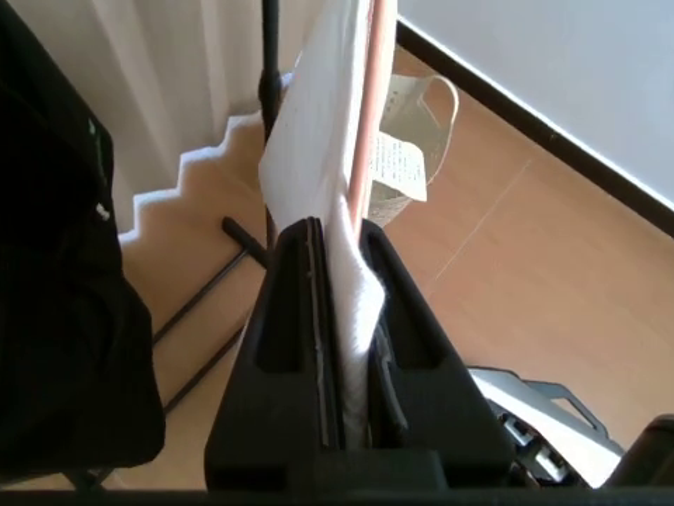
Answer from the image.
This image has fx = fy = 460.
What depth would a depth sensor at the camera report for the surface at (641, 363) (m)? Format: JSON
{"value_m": 1.41}
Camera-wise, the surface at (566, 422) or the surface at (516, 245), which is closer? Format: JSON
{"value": "surface at (566, 422)"}
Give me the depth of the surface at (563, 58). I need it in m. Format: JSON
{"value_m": 1.40}
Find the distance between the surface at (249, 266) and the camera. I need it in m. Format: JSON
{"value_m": 1.37}
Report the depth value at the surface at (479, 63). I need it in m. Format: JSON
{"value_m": 1.59}
